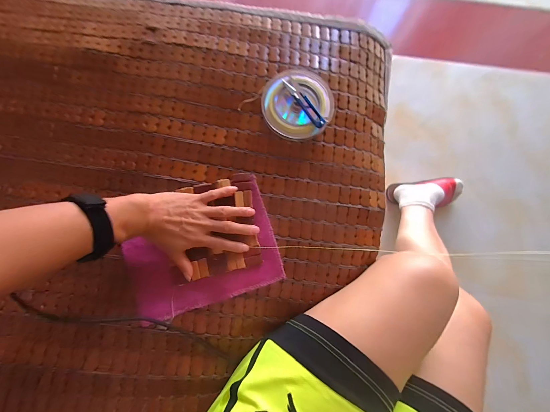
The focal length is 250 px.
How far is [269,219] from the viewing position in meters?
0.397

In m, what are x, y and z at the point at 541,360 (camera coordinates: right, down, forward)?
(0.782, 0.454, 0.723)

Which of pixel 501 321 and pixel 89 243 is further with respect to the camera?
pixel 501 321

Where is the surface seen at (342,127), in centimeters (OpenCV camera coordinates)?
(11.5, -13.5, 42.1)

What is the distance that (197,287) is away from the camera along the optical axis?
1.255 ft

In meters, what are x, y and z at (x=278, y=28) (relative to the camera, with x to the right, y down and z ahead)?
(0.006, -0.320, 0.442)

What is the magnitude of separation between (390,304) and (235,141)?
0.335m

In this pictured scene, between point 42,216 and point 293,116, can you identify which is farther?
point 293,116

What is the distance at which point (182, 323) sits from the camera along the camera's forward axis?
372mm

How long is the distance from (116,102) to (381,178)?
1.535 ft

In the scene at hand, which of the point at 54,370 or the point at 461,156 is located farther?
the point at 461,156

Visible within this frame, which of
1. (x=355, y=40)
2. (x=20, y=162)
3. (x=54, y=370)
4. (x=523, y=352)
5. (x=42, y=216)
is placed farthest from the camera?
(x=523, y=352)

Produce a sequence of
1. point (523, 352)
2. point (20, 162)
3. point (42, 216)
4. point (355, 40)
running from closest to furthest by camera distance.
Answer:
1. point (42, 216)
2. point (20, 162)
3. point (355, 40)
4. point (523, 352)

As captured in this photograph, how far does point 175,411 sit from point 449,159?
3.149 feet

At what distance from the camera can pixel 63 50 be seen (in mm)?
416

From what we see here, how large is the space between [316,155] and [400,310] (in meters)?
0.258

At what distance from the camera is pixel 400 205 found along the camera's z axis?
2.330ft

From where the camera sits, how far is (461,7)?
178.0 centimetres

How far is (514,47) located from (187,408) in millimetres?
2333

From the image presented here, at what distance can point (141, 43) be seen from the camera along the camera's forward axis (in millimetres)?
418

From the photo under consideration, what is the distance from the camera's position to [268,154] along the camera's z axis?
408mm

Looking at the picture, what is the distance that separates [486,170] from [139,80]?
40.04 inches

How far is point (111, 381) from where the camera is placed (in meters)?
0.351
